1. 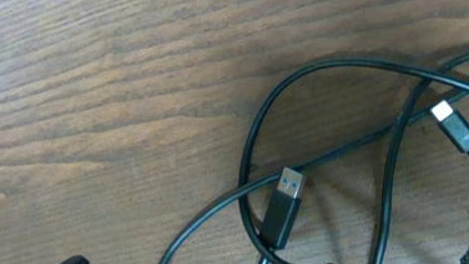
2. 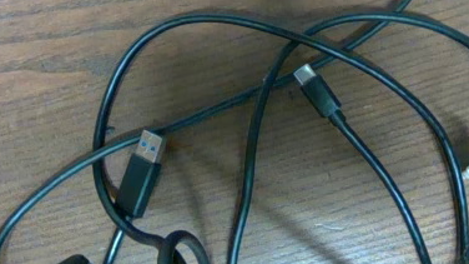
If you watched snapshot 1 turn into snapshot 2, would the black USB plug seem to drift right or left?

left

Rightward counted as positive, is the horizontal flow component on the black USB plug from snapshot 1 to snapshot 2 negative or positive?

negative

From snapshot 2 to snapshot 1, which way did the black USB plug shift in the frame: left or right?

right

